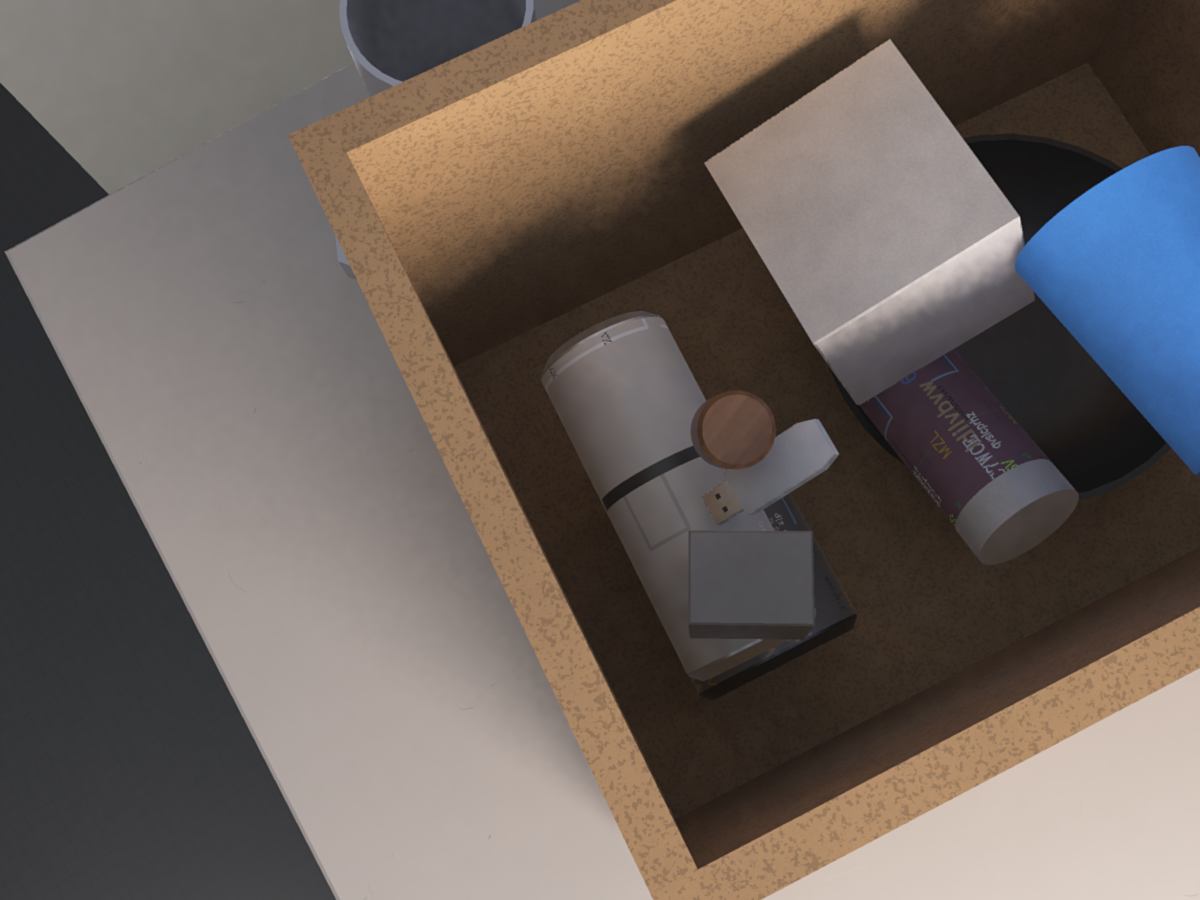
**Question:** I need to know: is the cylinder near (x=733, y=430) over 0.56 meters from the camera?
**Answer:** No.

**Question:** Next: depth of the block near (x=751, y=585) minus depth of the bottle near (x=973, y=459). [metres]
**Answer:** -0.069 meters.

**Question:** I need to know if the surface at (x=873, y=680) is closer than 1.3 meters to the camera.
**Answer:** Yes.

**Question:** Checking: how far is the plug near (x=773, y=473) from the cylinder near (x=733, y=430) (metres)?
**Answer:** 0.030 meters.

